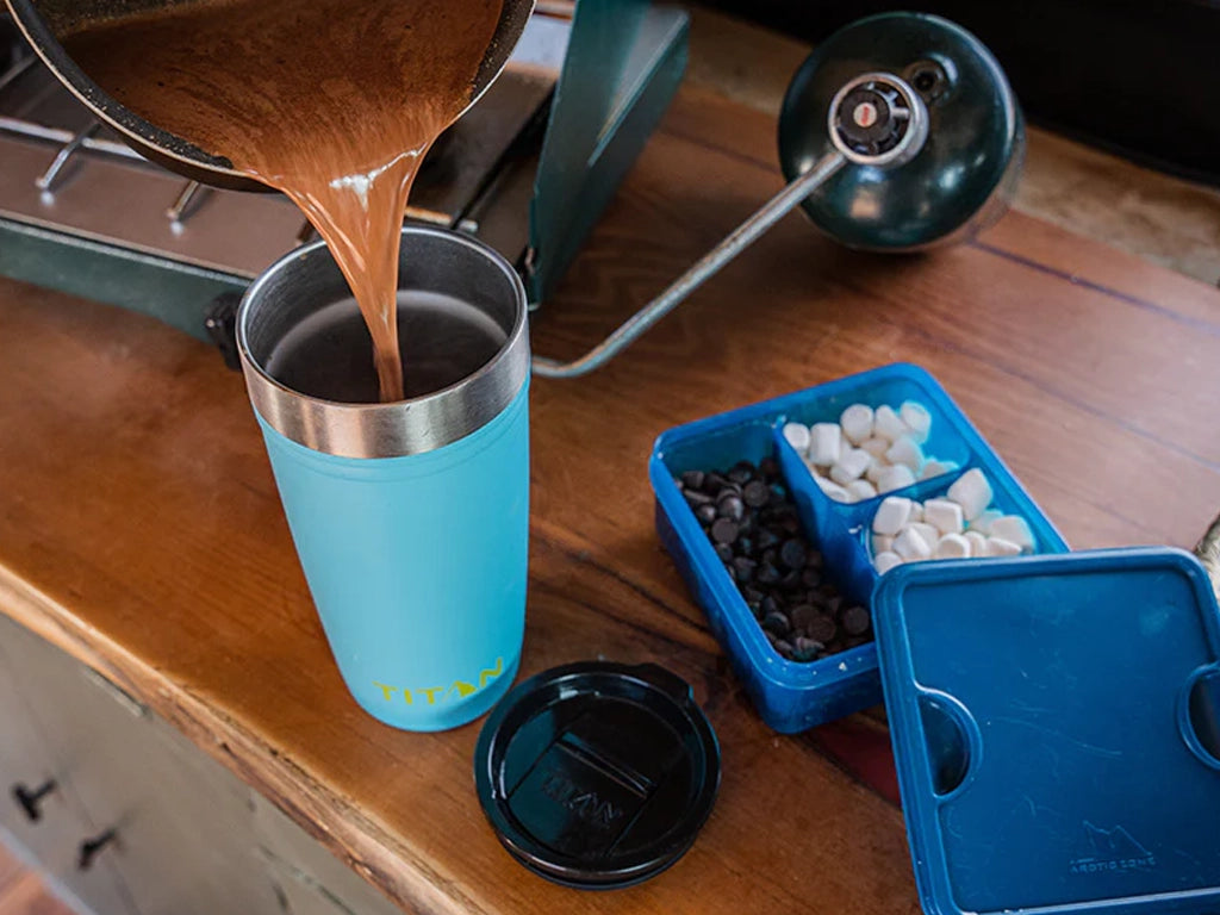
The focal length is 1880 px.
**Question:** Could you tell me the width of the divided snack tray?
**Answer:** 13.1 cm

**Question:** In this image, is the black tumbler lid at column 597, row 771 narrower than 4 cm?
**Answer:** no

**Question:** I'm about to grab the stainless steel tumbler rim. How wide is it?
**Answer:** 8.7 cm

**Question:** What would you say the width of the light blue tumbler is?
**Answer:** 8.2 cm

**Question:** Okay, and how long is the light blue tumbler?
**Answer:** 16.5 cm

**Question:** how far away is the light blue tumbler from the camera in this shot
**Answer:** 58.4 cm

